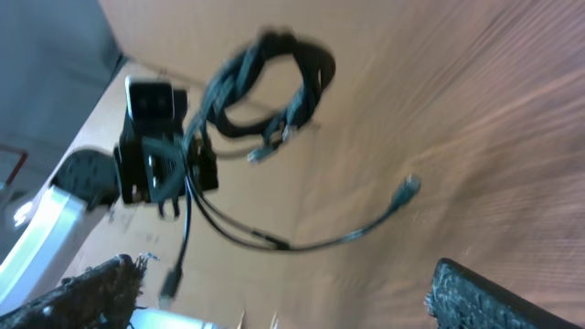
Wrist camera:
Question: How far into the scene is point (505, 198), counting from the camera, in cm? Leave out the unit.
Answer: 25

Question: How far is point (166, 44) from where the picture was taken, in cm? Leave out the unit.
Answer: 92

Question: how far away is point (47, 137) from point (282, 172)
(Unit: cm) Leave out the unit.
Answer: 255

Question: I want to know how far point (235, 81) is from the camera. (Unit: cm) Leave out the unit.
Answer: 20

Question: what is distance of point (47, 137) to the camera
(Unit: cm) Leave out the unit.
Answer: 255

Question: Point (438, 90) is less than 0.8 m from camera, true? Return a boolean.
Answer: True

